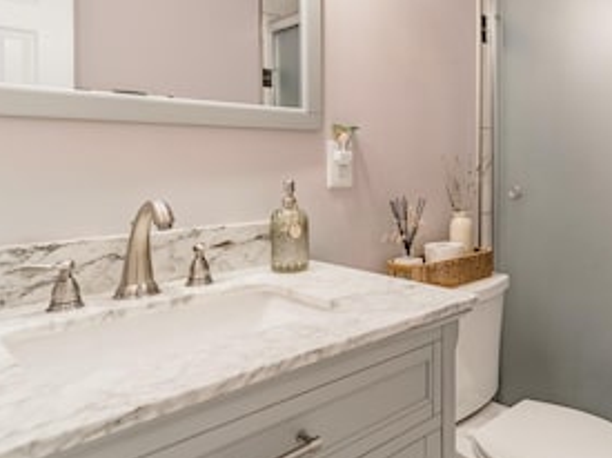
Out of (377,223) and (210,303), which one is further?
(377,223)

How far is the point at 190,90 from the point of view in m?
1.08

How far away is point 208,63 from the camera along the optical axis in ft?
3.59

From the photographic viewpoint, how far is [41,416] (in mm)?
567

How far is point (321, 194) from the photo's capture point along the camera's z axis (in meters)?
1.28

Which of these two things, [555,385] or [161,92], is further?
[555,385]

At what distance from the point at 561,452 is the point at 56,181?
1104 mm

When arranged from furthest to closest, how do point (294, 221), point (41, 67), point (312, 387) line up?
point (294, 221)
point (41, 67)
point (312, 387)

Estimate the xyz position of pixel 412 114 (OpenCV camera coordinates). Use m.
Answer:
(0.32, -0.33, 1.43)

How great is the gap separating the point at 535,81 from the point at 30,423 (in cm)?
152

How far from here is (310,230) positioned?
1260mm

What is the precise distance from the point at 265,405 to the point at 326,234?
668 mm

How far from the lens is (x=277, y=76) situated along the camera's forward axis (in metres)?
1.17

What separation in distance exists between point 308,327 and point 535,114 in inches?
46.5

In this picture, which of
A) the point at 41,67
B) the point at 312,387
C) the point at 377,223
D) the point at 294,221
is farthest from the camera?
the point at 377,223

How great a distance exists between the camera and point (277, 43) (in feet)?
3.81

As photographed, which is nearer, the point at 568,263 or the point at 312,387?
the point at 312,387

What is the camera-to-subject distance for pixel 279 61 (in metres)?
1.17

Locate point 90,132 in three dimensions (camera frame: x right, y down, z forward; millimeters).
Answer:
(-333, -175, 1000)

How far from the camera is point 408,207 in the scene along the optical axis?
4.67ft

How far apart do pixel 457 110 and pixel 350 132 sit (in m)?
0.47

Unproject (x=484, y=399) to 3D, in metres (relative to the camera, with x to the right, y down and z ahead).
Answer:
(0.50, 0.46, 1.38)

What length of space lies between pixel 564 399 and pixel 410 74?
3.72 feet
